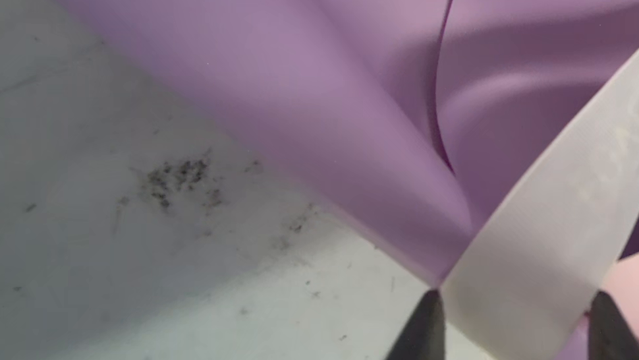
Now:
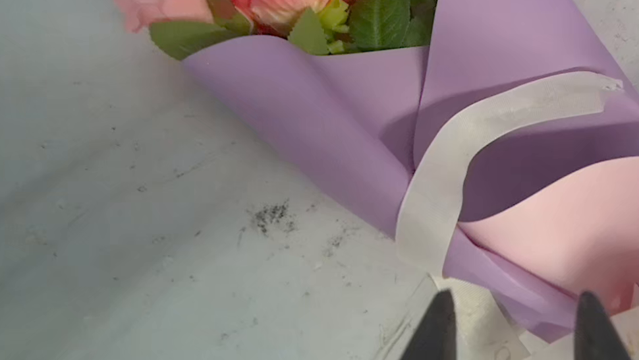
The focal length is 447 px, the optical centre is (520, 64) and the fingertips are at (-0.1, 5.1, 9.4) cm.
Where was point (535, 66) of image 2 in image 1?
out of view
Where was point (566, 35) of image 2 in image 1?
out of view
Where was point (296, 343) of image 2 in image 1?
out of view
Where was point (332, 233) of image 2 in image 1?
[289, 209]
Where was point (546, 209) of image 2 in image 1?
out of view
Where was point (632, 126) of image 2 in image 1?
out of view
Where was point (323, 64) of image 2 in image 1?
out of view
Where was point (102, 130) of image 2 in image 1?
out of view
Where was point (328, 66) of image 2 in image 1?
out of view
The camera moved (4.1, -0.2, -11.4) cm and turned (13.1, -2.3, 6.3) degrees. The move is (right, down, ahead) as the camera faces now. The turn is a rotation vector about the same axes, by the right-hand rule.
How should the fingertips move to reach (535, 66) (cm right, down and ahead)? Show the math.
In image 1: out of view, so can't triangulate
Depth by eye ≈ 24.7 cm
Right of the camera = (x - centre x) × depth / focal length = (535 - 520) × 24.7 / 447 = 0.8 cm
Down from the camera = (y - centre y) × depth / focal length = (66 - 64) × 24.7 / 447 = 0.1 cm
From the fingertips = (right, down, depth) - fingertips = (0.8, 0.1, 24.7) - (-0.1, 5.1, 9.4) = (0.9, -5.0, 15.3) cm
Would the fingertips close on that exact spot? no
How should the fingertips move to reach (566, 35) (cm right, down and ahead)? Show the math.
In image 1: out of view, so can't triangulate
Depth by eye ≈ 24.5 cm
Right of the camera = (x - centre x) × depth / focal length = (566 - 520) × 24.5 / 447 = 2.5 cm
Down from the camera = (y - centre y) × depth / focal length = (35 - 64) × 24.5 / 447 = -1.6 cm
From the fingertips = (right, down, depth) - fingertips = (2.5, -1.6, 24.5) - (-0.1, 5.1, 9.4) = (2.6, -6.7, 15.1) cm
Would the fingertips close on that exact spot? no
